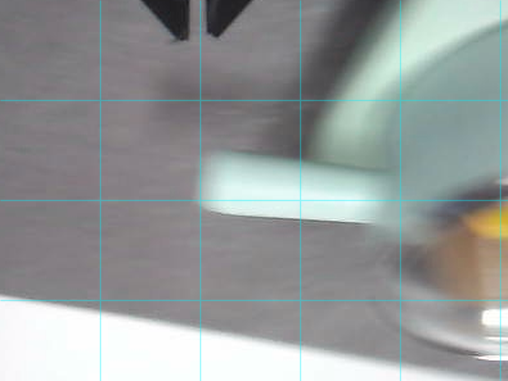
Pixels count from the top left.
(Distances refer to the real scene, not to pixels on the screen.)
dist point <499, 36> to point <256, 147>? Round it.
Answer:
approx. 20 cm
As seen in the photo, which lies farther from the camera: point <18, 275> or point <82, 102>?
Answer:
point <18, 275>
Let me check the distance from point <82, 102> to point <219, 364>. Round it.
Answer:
approx. 41 cm
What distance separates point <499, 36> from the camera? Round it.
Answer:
approx. 26 cm
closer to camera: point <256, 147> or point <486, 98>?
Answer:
point <486, 98>
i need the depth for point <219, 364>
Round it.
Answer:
approx. 70 cm
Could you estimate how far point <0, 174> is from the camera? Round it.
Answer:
approx. 47 cm
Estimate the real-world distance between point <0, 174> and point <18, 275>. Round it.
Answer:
approx. 19 cm
